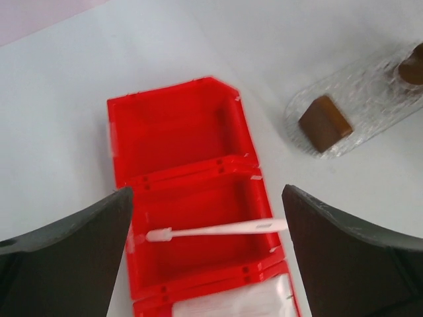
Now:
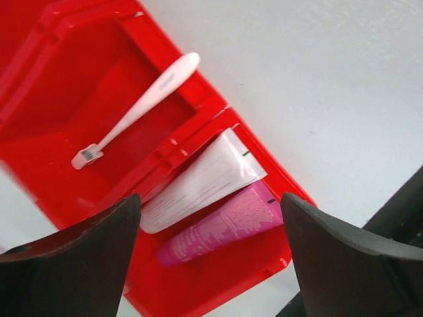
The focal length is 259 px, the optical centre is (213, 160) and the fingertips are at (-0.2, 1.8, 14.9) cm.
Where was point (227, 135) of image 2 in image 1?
[282, 277]
